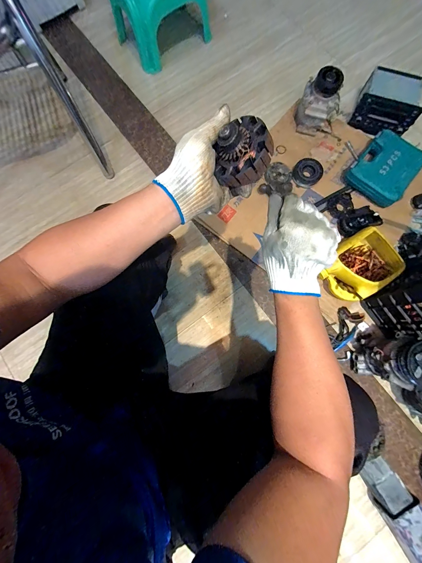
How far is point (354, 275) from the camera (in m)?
0.722
